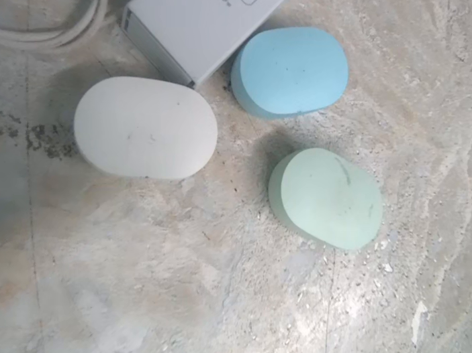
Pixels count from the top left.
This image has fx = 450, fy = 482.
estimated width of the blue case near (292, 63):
4.0 centimetres.
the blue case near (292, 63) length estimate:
6.1 centimetres.
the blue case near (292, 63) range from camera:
22.0 centimetres.
